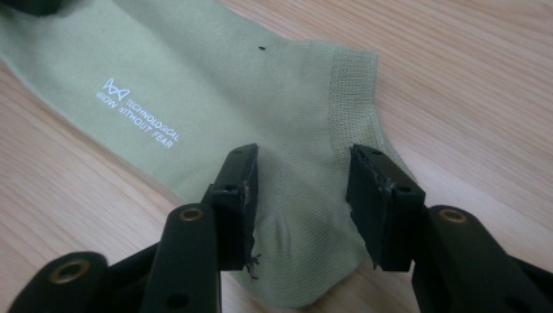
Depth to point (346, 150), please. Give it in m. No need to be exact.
Roughly 0.10 m.
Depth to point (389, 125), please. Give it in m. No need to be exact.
Roughly 0.12 m.
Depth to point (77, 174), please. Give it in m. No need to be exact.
Roughly 0.12 m.
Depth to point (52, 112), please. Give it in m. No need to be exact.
Roughly 0.12 m.
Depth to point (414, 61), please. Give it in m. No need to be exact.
Roughly 0.13 m.
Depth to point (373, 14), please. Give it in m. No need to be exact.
Roughly 0.13 m.
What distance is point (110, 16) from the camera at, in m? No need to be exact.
The camera is 0.11 m from point (110, 16).
